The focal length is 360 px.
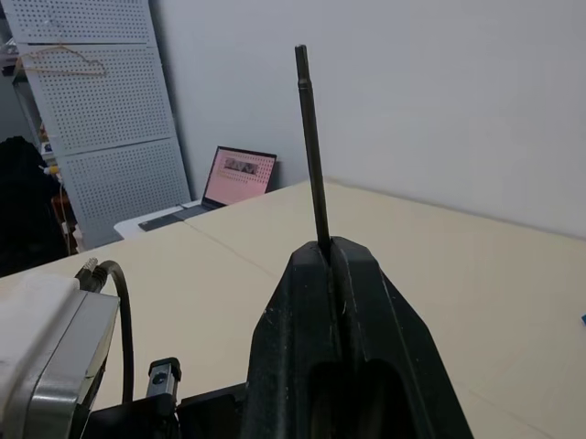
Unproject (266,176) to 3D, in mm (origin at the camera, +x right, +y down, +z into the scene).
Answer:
(-56, -126, 1027)

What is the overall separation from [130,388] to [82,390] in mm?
137

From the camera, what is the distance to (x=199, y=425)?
6.37 inches

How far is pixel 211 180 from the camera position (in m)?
1.198

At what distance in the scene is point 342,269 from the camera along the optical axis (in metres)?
0.077

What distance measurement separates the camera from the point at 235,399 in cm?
16.7

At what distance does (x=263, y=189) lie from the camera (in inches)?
40.62

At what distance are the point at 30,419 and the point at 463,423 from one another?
9.4 cm

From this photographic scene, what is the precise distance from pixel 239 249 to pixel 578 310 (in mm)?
473

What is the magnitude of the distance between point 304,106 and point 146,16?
144.6cm

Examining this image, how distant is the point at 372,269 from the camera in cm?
7.5

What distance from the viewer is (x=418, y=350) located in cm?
6.1

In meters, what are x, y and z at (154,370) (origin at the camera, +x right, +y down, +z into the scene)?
(-0.064, 0.072, 0.173)

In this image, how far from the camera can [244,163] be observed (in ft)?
3.578

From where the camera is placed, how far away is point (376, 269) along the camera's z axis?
7.5cm

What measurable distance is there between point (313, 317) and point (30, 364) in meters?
0.077

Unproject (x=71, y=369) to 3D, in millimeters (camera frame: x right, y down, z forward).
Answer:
(-56, 38, 93)

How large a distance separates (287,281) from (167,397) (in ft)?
0.358
